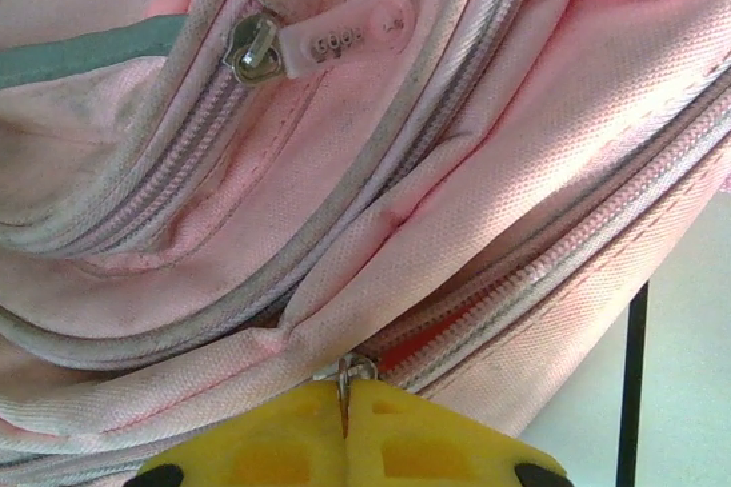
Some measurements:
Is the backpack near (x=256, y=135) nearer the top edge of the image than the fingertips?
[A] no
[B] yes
B
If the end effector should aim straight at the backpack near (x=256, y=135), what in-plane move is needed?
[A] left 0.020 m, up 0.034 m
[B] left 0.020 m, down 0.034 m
A
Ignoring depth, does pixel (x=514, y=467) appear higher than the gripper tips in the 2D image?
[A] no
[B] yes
A
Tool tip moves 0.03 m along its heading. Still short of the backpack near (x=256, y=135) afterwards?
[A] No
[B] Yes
B
